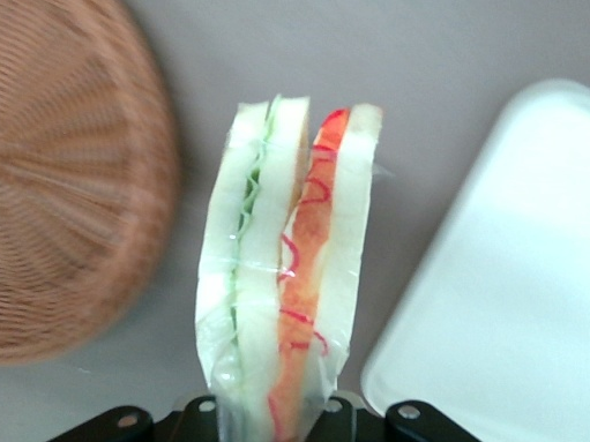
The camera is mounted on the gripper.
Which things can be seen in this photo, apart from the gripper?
A wrapped sandwich, a woven basket and a white tray
Ranking point [346, 405] and point [537, 367] by distance from the camera, which comes out farther? Tell me briefly.
Point [537, 367] is the farther one.
Checking: how far is point [493, 14] from the sandwich at [282, 315]? Tell me briefly.
That's roughly 25.0 cm.
Give the depth of point [493, 14] relative to the camera. Tell me briefly.
Point [493, 14] sits about 27.0 cm away.
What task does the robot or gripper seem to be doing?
It seems to be holding a wrapped sandwich, probably to move it to or from the basket or tray.
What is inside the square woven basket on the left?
The woven basket is round, and it looks empty.
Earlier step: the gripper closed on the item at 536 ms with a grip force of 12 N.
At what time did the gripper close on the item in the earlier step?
536 ms
